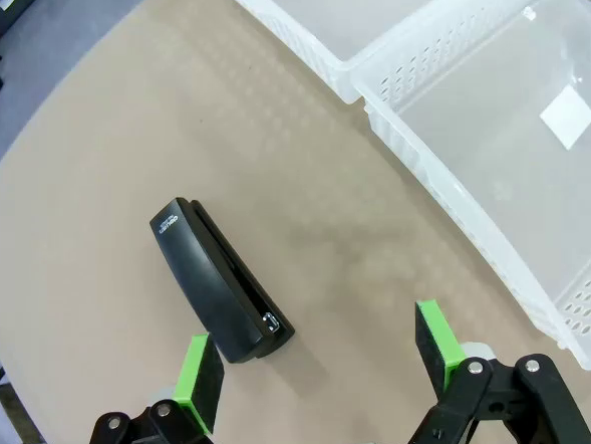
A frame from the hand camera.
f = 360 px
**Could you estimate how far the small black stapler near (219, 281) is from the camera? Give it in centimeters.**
20.2

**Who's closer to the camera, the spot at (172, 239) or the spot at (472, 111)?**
spot at (172, 239)

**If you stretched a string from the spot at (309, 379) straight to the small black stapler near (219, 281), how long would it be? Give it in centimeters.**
9.4

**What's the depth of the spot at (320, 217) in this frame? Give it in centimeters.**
24.9

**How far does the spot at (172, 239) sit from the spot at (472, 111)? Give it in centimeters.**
23.5

